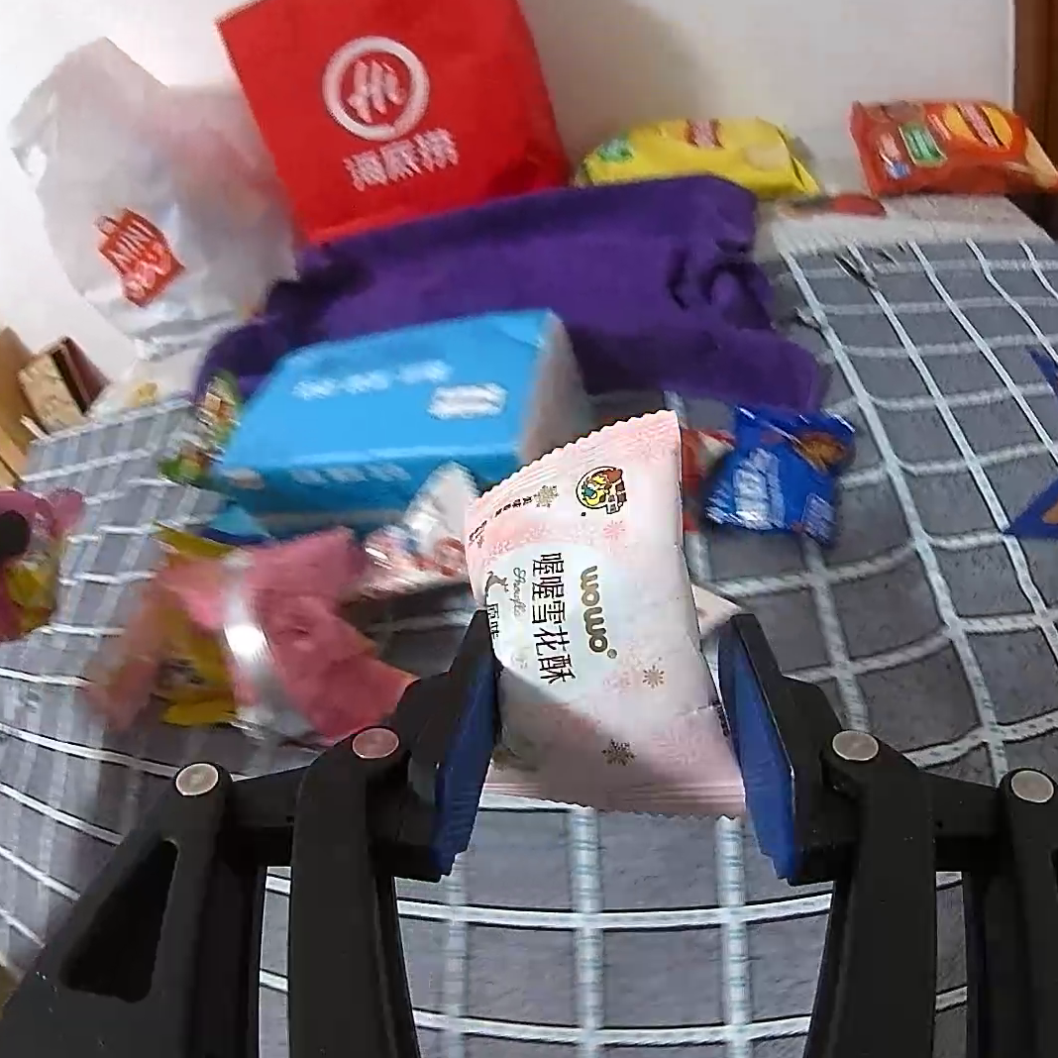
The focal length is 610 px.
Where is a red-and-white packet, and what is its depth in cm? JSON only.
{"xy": [611, 717], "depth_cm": 9.1}
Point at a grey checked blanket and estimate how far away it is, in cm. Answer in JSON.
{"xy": [986, 650], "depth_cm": 16.6}
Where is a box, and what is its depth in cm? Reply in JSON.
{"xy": [347, 427], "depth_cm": 22.7}
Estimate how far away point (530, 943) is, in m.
0.14
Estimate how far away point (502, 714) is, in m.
0.10
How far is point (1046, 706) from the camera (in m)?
0.15
